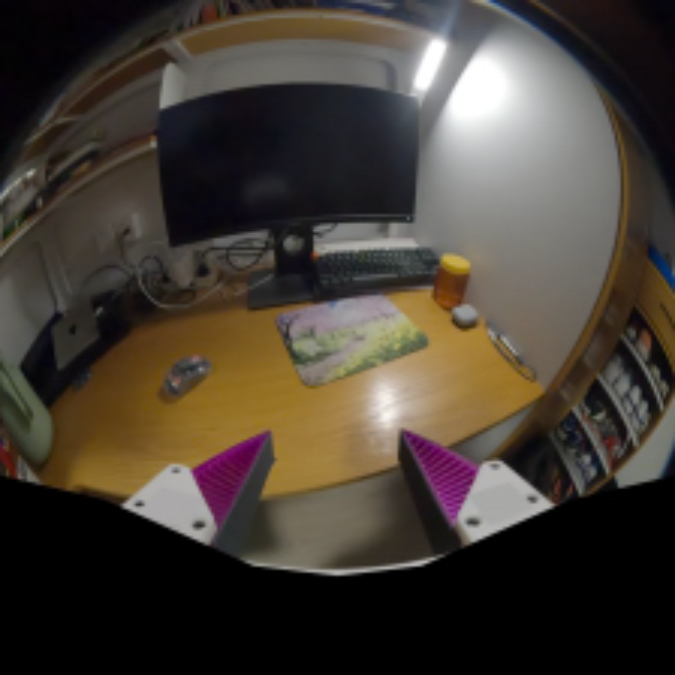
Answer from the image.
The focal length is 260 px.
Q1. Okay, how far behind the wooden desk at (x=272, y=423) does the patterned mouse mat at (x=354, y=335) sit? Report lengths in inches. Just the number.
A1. 5.9

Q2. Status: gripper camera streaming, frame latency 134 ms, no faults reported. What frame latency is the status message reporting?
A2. The reported frame latency is 134 ms.

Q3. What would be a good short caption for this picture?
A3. Robot gripper facing a home desk

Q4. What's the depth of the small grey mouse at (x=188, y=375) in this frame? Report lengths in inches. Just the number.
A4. 15.8

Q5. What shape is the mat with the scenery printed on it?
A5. It is a rectangle with rounded corners.

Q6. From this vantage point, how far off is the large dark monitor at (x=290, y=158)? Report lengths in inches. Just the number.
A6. 16.5

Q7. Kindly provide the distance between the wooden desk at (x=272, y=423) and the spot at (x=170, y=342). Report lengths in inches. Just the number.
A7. 12.8

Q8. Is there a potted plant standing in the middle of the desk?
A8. No, there isn't.

